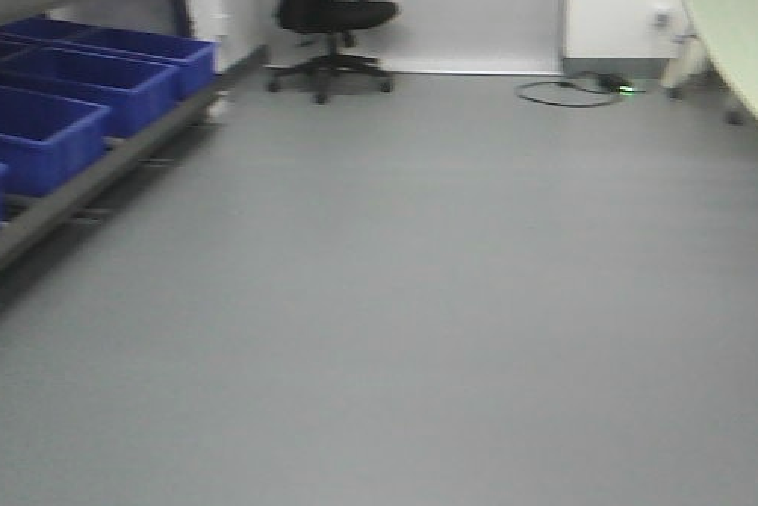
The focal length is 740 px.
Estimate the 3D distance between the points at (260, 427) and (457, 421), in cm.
38.5
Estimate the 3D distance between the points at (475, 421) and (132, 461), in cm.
65.0
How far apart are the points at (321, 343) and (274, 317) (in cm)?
16.6
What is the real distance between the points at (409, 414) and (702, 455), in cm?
55.9
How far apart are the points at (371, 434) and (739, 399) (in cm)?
73.4
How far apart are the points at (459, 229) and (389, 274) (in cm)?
34.9
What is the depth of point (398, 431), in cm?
144.2
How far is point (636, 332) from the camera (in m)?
1.733
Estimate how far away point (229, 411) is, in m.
1.502
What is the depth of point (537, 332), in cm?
176.1
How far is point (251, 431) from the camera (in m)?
1.446
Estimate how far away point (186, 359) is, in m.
1.685
